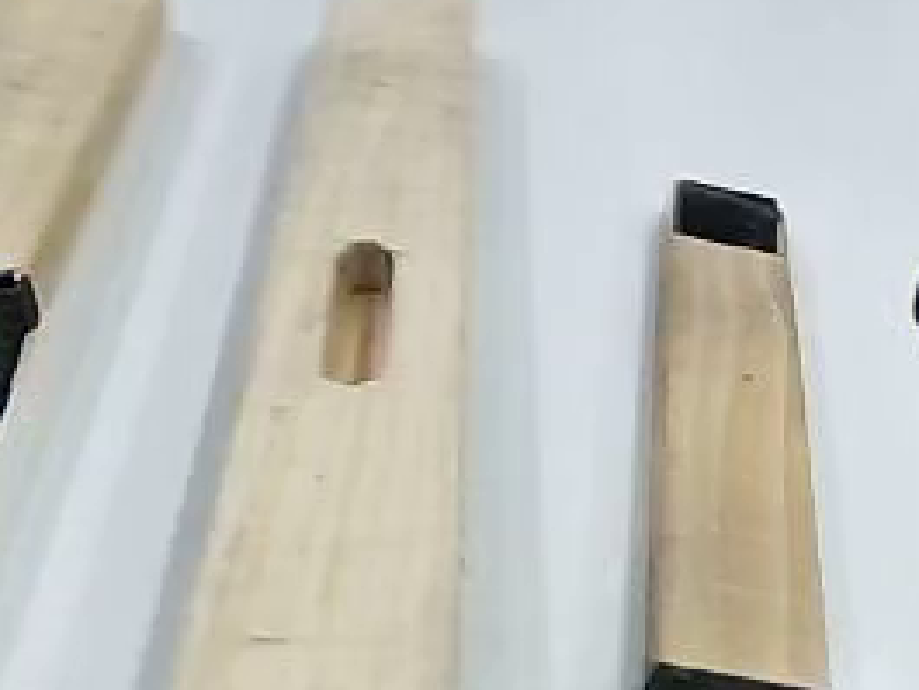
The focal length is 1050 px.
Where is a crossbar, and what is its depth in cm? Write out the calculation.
Pixel: (733, 483)
Edges: (650, 546), (816, 546)
Span in the image = 816 - 650 = 166 px
Real span ≈ 2.6 cm
Depth = focal length · real span / span in the image = 1050 · 2.6 / 166 = 16.4 cm
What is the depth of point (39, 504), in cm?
16.9
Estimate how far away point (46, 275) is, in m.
0.186
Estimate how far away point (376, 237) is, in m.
0.189
